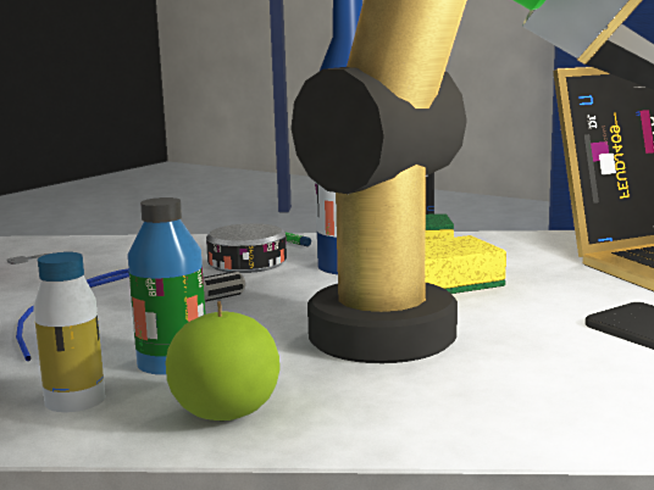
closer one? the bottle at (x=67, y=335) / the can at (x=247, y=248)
the bottle
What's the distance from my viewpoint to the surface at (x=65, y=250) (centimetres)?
110.1 centimeters
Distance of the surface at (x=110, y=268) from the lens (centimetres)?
101.8 centimeters
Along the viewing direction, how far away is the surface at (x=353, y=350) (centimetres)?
72.9 centimeters
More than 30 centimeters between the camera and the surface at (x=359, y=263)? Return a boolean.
true
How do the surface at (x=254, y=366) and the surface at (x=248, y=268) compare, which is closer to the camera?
the surface at (x=254, y=366)
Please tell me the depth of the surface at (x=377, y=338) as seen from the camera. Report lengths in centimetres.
72.1 centimeters
